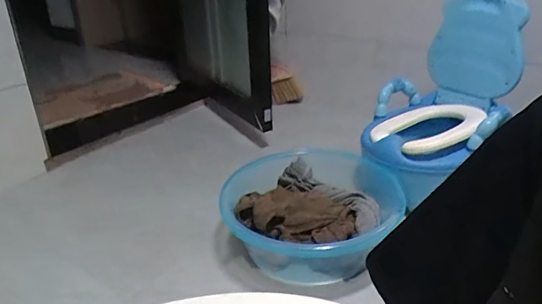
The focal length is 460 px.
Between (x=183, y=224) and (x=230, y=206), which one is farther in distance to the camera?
(x=183, y=224)

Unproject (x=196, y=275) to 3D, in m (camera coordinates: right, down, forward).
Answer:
(-0.152, 0.252, 0.933)

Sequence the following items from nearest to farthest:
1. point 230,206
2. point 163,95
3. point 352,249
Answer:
point 352,249 → point 230,206 → point 163,95

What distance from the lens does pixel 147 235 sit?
3.478ft

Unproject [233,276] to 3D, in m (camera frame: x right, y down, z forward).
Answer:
(-0.076, 0.256, 0.935)

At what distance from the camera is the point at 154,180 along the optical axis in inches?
50.92

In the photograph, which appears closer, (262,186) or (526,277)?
(526,277)

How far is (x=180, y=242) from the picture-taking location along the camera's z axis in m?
1.018

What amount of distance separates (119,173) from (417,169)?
0.841 meters

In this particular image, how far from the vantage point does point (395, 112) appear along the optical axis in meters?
1.165

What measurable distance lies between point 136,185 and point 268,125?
0.414 m

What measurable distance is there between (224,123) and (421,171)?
2.667ft

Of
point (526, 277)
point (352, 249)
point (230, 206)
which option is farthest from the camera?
point (230, 206)

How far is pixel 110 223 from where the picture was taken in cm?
113.1

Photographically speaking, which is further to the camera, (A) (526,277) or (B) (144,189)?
(B) (144,189)

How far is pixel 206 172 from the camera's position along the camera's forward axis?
1313mm

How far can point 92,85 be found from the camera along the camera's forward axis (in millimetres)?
1885

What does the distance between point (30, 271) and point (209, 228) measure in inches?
15.26

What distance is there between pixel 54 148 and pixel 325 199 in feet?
3.140

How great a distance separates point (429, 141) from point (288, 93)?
2.538 feet

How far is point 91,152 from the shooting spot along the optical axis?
1.427 metres

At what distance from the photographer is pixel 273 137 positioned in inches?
62.20

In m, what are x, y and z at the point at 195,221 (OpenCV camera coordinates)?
(-0.178, 0.164, 1.075)
